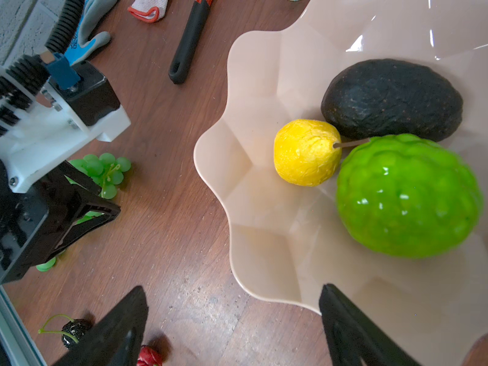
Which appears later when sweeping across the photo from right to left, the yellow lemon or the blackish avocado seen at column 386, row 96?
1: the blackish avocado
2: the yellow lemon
2
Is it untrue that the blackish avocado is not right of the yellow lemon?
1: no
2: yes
2
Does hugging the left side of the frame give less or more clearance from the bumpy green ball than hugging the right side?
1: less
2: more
2
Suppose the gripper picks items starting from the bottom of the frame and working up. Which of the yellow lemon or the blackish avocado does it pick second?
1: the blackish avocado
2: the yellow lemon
1
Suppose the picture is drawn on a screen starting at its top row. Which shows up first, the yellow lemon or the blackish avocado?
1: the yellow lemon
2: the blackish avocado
2
